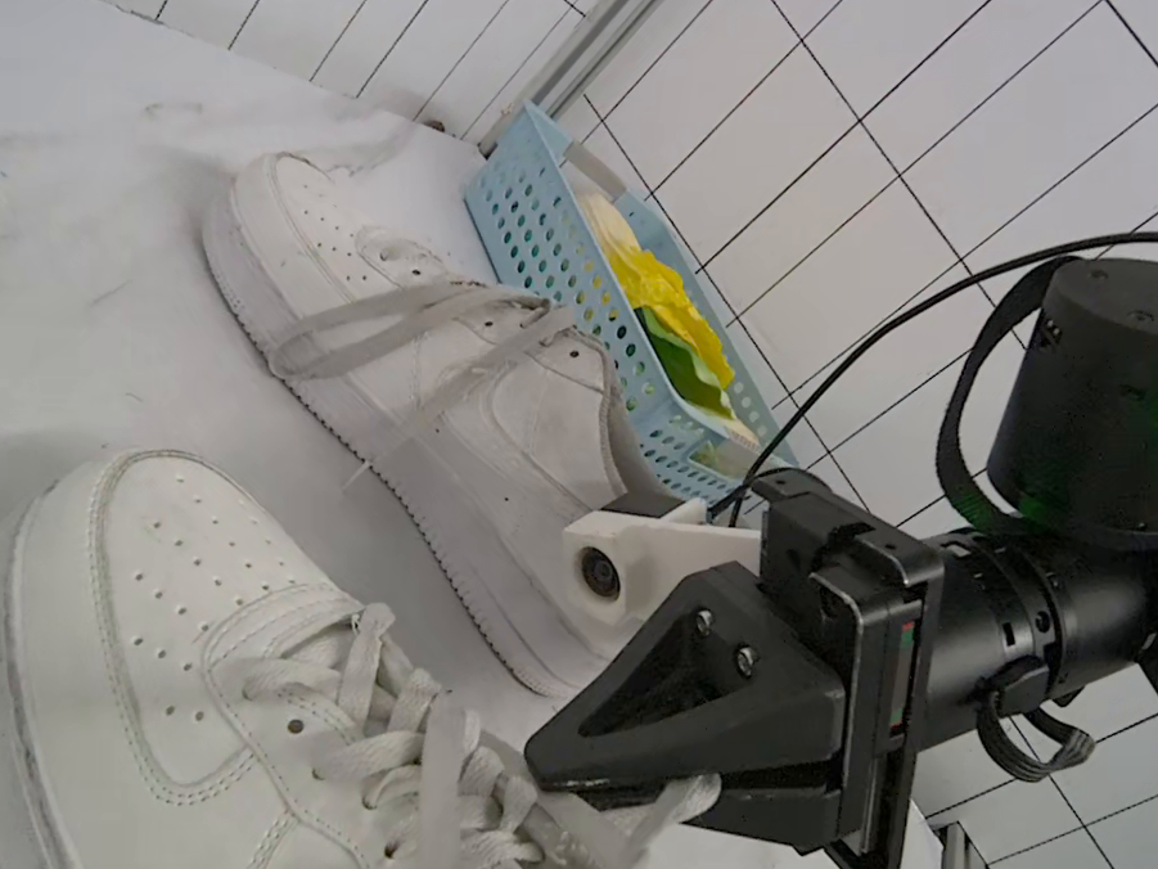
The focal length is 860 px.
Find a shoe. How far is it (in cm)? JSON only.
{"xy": [453, 376], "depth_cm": 35.9}
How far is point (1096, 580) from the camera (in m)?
0.23
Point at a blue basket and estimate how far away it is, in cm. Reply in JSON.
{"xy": [530, 220], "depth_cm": 60.4}
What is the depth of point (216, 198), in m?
0.38
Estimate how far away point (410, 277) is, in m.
0.36
